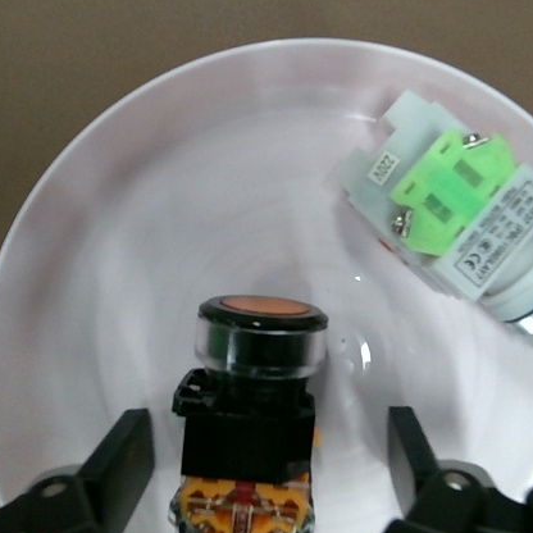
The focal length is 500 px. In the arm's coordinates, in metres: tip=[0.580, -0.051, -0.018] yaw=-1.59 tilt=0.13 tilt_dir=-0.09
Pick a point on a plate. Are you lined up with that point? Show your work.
Plate: at (197, 194)
Spot straight below the gripper: (268, 424)
Gap right in the picture ≈ -0.019 m
Gap up in the picture ≈ 0.075 m
Picture right, in the arm's axes = (cos(yaw), sin(yaw)) = (cos(-1.59), sin(-1.59)) = (-0.019, -1.000)
Picture up, in the arm's axes = (-sin(yaw), cos(yaw)) = (1.000, -0.019)
Move = gap right × picture right + gap up × picture up = -0.019 × (-0.019, -1.000) + 0.075 × (1.000, -0.019) = (0.075, 0.018) m
New position = tip + move = (0.580, -0.051) + (0.075, 0.018) = (0.655, -0.033) m
Length of the move = √(0.075² + 0.018²) = 0.077 m
Lined up (within 0.02 m)? 0.077 ≥ 0.02, so no
